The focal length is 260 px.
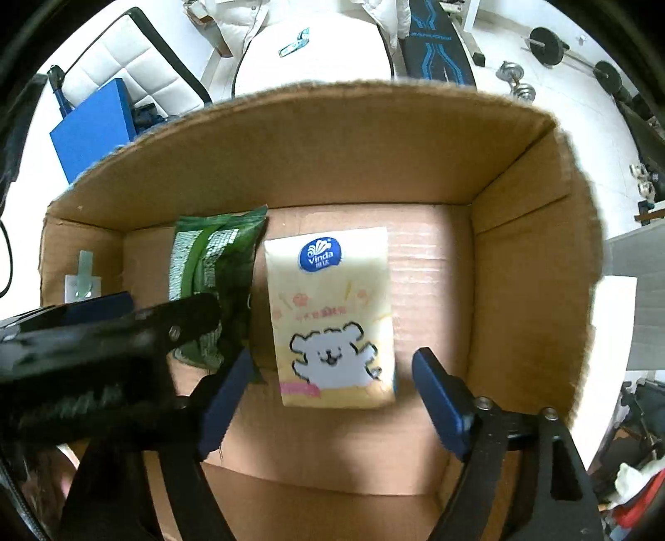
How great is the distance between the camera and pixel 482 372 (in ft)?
0.46

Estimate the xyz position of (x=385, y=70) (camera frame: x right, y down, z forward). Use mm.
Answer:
(127, -501, 449)

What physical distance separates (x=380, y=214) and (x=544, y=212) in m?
0.10

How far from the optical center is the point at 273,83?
488 mm

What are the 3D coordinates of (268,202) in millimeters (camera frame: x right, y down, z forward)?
(-41, -51, 160)

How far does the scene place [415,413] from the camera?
162 millimetres

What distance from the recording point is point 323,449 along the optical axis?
17.3cm

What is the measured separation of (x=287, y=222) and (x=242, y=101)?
0.11m

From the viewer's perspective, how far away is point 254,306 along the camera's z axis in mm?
175

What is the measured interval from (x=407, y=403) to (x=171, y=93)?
0.81 metres

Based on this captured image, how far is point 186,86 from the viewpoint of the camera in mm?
444

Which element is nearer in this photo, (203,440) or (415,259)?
(203,440)

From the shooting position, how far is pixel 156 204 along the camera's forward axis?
139mm

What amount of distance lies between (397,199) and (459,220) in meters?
0.05

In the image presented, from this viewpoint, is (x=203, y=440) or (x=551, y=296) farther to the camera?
(x=551, y=296)

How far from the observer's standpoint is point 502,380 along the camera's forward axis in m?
0.12
